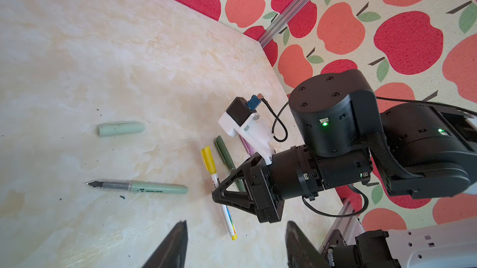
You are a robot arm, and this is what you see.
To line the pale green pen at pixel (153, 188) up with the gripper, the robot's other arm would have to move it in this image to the right.
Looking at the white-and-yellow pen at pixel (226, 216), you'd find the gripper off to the right in this shot.
